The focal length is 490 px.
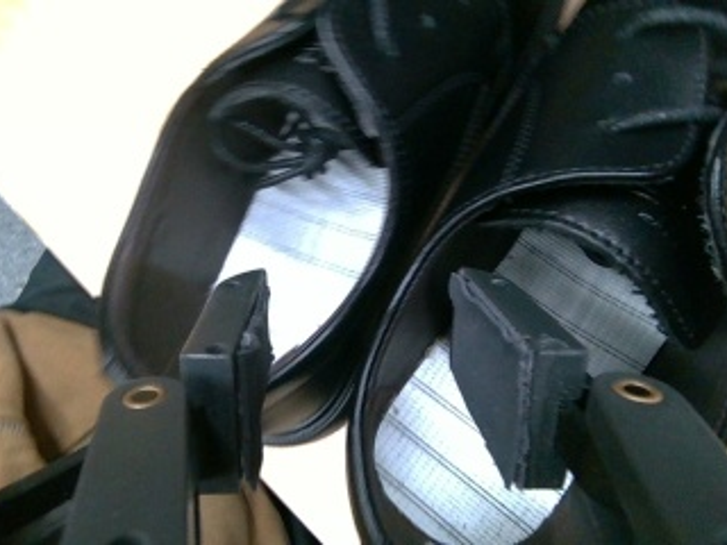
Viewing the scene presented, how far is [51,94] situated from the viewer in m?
0.268

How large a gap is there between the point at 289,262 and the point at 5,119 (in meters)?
0.207

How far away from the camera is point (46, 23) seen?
276mm

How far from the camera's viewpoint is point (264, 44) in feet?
0.445

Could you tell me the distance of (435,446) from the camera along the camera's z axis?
191 mm

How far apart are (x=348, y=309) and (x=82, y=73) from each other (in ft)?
0.762

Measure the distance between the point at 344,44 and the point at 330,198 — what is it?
9.5cm

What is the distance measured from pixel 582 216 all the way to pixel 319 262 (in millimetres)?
118

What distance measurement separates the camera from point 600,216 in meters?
0.123

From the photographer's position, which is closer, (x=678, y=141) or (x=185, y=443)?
(x=185, y=443)

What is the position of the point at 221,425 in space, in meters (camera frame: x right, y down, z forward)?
(-0.021, 0.023, 0.072)

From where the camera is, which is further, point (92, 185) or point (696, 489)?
point (92, 185)

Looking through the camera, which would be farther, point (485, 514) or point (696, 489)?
point (485, 514)

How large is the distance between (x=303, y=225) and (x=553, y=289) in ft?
0.344

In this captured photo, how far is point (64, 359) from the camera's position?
0.832 feet

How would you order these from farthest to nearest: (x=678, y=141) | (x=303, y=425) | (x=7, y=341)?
(x=7, y=341)
(x=303, y=425)
(x=678, y=141)

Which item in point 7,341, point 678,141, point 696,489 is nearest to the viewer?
point 696,489

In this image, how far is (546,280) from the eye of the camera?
7.25 inches

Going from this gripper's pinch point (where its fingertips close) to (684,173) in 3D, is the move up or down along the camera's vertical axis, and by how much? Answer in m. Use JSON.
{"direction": "up", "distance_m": 0.031}

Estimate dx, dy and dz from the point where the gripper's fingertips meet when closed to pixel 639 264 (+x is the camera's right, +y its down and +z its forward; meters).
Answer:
(0.065, -0.010, 0.008)

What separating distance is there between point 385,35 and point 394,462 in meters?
0.150

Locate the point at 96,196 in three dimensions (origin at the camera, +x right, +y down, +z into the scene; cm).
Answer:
(-14.3, -4.1, 25.2)

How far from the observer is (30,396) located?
0.763 feet

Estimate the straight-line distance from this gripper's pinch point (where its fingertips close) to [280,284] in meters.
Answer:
0.113

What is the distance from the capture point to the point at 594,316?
0.585 ft

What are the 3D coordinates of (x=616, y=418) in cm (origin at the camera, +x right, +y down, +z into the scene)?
(3.2, 1.9, 6.6)

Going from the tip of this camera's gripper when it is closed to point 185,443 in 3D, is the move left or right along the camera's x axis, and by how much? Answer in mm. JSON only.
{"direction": "left", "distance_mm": 21}
